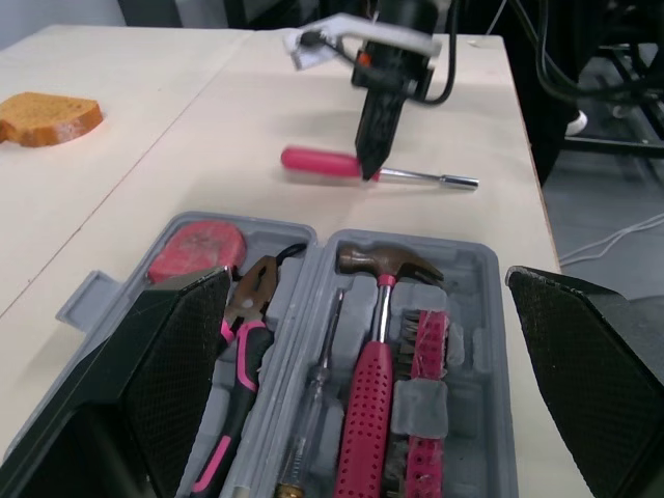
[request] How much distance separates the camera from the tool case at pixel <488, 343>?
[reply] approx. 0.23m
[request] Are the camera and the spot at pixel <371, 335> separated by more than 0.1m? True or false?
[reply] true
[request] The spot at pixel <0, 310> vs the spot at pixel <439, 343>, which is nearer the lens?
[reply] the spot at pixel <439, 343>
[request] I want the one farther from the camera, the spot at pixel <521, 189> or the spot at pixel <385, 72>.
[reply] the spot at pixel <521, 189>
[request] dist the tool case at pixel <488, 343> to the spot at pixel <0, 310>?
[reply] approx. 0.33m
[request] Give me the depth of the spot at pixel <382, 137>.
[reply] approx. 0.32m
